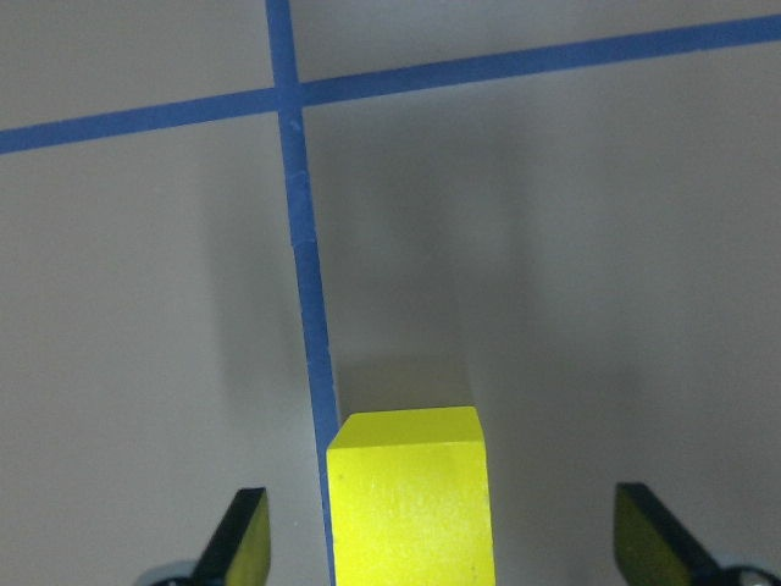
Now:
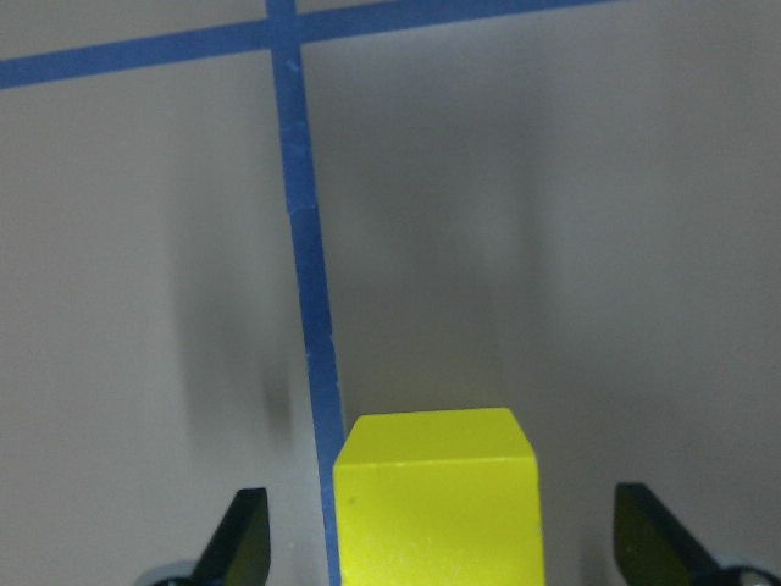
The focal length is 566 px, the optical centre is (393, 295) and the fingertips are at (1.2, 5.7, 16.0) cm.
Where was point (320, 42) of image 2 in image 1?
[319, 105]
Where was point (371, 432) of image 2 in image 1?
[359, 426]
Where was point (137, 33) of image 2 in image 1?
[167, 99]
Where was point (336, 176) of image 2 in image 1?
[332, 215]
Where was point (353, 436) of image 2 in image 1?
[344, 429]
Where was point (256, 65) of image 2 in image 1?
[265, 124]
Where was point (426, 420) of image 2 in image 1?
[406, 417]
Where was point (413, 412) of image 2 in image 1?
[396, 410]
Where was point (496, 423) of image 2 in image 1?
[462, 418]
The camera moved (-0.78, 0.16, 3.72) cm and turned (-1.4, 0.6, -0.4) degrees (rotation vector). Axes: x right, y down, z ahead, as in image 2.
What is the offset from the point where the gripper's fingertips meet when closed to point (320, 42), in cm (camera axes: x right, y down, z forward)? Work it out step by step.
In image 1: (319, 105)
Lens distortion: small
Corrected for the turn = (319, 105) rotated by (1.4, -0.6, 0.4) degrees = (314, 89)
Disparity in y = 89 − 42 = 47 px
Pixels from centre = 89 − 295 = -206 px
Depth = (focal length × move down − pixels from centre × move ahead) / disparity = (566 × 0.16 − (-206) × 3.72) / 47 = (90.56 − (-766.32)) / 47 = 856.88 / 47 = 18.2 cm
Right of the camera = (x − centre x) × depth / focal length = (320 − 393) × 18.2 / 566 = -2.3 cm
Down from the camera = (y − centre y) × depth / focal length = (42 − 295) × 18.2 / 566 = -8.1 cm
From the fingertips = (right, down, depth) − fingertips = (-2.3, -8.1, 18.2) − (1.2, 5.7, 16.0) = (-3.5, -13.8, 2.2) cm
Between the fingers? no
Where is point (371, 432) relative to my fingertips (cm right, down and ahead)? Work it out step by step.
In image 1: (359, 426)
Lens distortion: small
Corrected for the turn = (359, 426) rotated by (1.4, -0.6, 0.4) degrees = (352, 411)
Disparity in y = 411 − 432 = -21 px
Pixels from centre = 411 − 295 = 116 px
Depth = (focal length × move down − pixels from centre × move ahead) / disparity = (566 × 0.16 − 116 × 3.72) / (-21) = (90.56 − 431.52) / (-21) = -340.96 / (-21) = 16.2 cm
Right of the camera = (x − centre x) × depth / focal length = (371 − 393) × 16.2 / 566 = -0.6 cm
Down from the camera = (y − centre y) × depth / focal length = (432 − 295) × 16.2 / 566 = 3.9 cm
From the fingertips = (right, down, depth) − fingertips = (-0.6, 3.9, 16.2) − (1.2, 5.7, 16.0) = (-1.8, -1.8, 0.2) cm
Between the fingers? no
